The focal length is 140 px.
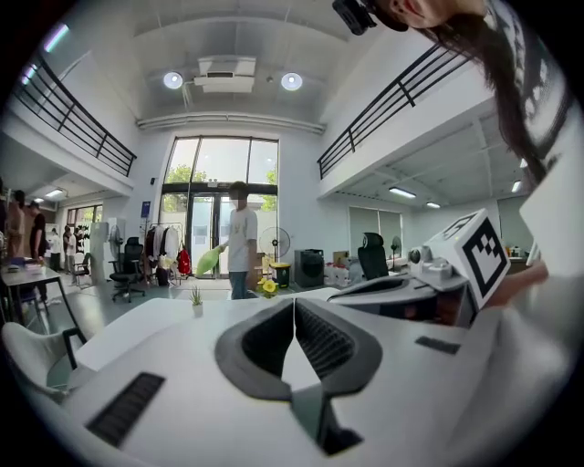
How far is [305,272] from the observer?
10.087ft

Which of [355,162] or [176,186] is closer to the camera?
[355,162]

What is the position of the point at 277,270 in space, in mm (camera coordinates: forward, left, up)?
(2955, 320, -874)

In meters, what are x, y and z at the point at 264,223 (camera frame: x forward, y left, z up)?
(3.863, 0.805, 0.206)

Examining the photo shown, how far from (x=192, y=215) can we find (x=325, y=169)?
3969mm

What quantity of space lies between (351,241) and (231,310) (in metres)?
4.362

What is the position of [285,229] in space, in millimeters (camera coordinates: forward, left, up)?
(3630, 191, 46)

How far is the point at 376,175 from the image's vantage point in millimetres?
2788

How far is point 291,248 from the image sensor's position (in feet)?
11.884

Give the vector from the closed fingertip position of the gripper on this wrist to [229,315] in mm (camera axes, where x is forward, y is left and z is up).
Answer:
(424, 293, -330)

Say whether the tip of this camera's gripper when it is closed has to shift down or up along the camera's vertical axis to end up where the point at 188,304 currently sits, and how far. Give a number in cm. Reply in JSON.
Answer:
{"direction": "down", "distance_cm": 33.8}

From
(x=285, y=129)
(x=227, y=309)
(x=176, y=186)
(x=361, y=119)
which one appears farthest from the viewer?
(x=285, y=129)

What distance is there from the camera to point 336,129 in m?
3.161

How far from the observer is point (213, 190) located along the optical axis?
3.387 m

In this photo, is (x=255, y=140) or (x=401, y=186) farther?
(x=255, y=140)

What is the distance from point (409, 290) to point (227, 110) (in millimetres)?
4994

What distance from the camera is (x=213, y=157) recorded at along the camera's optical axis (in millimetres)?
3421

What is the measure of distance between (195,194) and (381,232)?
6.341 meters

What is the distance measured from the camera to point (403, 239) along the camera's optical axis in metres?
5.112

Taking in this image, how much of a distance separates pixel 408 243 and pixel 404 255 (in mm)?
561

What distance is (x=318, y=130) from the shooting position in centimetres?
385.7

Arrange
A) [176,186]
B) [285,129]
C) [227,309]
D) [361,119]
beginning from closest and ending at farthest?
1. [227,309]
2. [361,119]
3. [176,186]
4. [285,129]

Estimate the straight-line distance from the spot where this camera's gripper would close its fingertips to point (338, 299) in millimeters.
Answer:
44

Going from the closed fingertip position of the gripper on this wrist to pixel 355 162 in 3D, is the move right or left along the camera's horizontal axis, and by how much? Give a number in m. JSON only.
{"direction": "right", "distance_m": 1.258}

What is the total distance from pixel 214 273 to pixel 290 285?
203.3 cm

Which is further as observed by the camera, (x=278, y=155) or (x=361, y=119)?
(x=278, y=155)

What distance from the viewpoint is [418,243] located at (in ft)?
14.422
